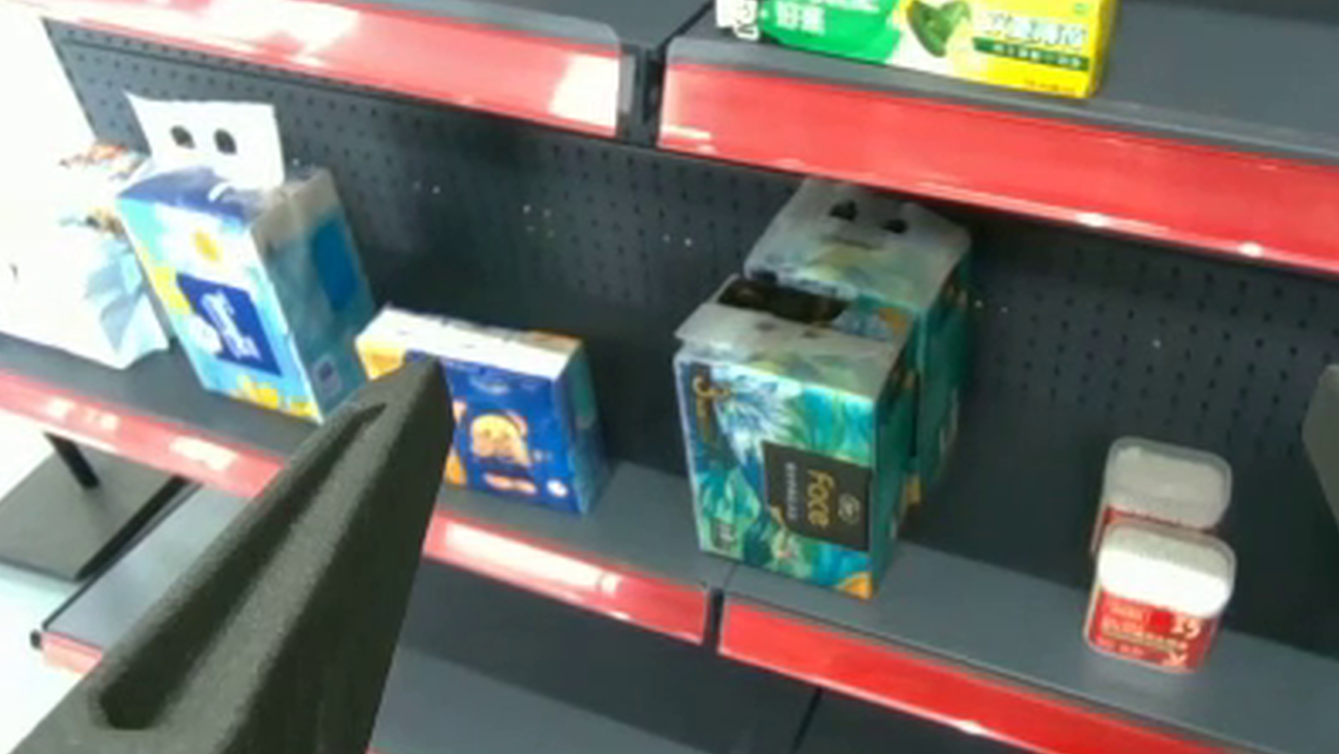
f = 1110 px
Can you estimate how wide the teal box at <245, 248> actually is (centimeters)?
15.1
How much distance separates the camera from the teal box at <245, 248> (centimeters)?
76.5
